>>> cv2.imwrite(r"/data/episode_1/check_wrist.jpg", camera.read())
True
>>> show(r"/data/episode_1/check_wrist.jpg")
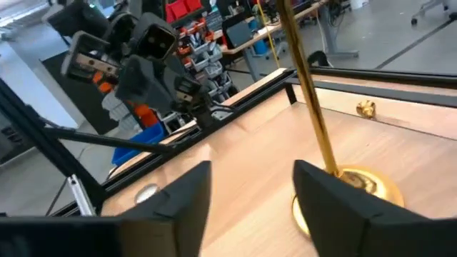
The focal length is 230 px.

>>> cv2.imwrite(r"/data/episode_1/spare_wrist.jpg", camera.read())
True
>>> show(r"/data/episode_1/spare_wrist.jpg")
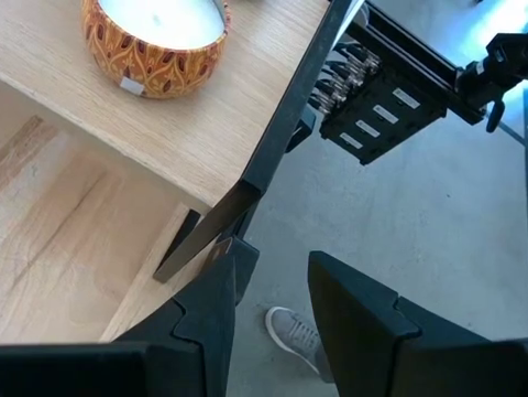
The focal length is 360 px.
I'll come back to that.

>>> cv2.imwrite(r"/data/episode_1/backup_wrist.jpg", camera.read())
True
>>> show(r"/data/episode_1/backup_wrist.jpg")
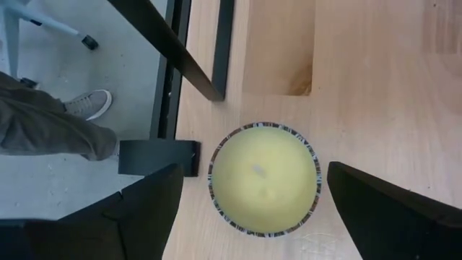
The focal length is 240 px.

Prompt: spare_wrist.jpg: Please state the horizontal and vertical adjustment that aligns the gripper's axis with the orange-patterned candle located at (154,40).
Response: 4.3 centimetres to the left and 6.8 centimetres up to line up with the orange-patterned candle located at (154,40).

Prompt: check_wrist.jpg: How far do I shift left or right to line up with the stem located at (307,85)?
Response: Estimate: 2.9 centimetres to the right.

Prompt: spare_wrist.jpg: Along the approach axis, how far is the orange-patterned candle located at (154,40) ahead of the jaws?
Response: 5.8 centimetres along the approach axis.

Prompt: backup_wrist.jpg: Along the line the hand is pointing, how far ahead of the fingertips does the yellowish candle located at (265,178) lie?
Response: The yellowish candle located at (265,178) is 1.1 centimetres ahead.

